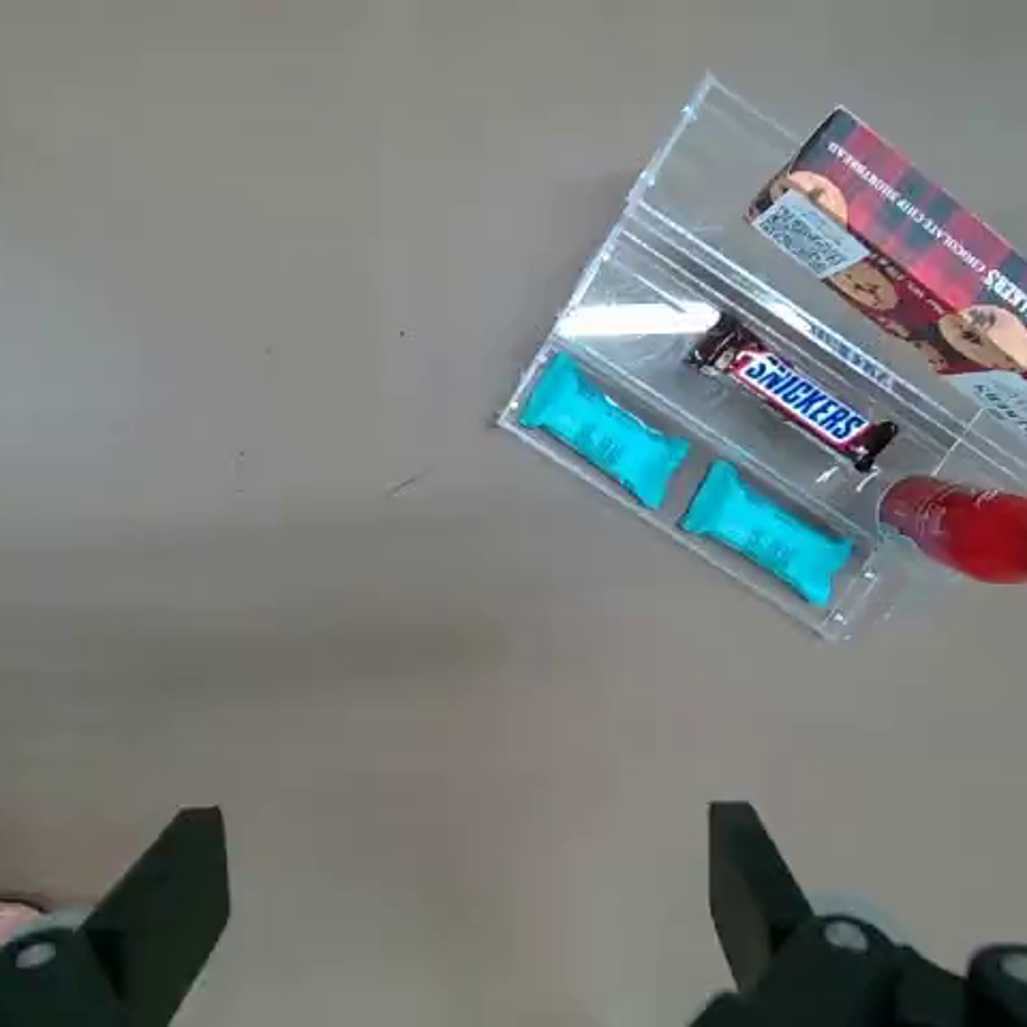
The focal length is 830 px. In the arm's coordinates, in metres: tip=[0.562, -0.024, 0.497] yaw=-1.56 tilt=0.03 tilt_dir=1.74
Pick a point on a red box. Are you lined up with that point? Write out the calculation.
Red box: pixel (852, 212)
Spot straight below the gripper: (529, 511)
Gap right in the picture ≈ 0.161 m
Gap up in the picture ≈ 0.168 m
Picture right, in the arm's axes = (cos(yaw), sin(yaw)) = (cos(-1.56), sin(-1.56)) = (0.011, -1.000)
Picture up, in the arm's axes = (-sin(yaw), cos(yaw)) = (1.000, 0.011)
Move = gap right * picture right + gap up * picture up = 0.161 * (0.011, -1.000) + 0.168 * (1.000, 0.011) = (0.170, -0.159) m
New position = tip + move = (0.562, -0.024) + (0.170, -0.159) = (0.732, -0.183) m
Distance to move = sqrt(0.170^2 + (-0.159)^2) = 0.233 m
Lined up (within 0.02 m)? 0.233 >= 0.02, so no
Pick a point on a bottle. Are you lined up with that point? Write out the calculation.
Bottle: pixel (985, 533)
Spot straight below the gripper: (529, 511)
Gap right in the picture ≈ 0.249 m
Gap up in the picture ≈ 0.008 m, ignoring height (the point only appears below the landing spot because of the viewpoint)
Picture right, in the arm's axes = (cos(yaw), sin(yaw)) = (cos(-1.56), sin(-1.56)) = (0.011, -1.000)
Picture up, in the arm's axes = (-sin(yaw), cos(yaw)) = (1.000, 0.011)
Move = gap right * picture right + gap up * picture up = 0.249 * (0.011, -1.000) + 0.008 * (1.000, 0.011) = (0.011, -0.249) m
New position = tip + move = (0.562, -0.024) + (0.011, -0.249) = (0.573, -0.273) m
Distance to move = sqrt(0.011^2 + (-0.249)^2) = 0.249 m
Lined up (within 0.02 m)? 0.249 >= 0.02, so no
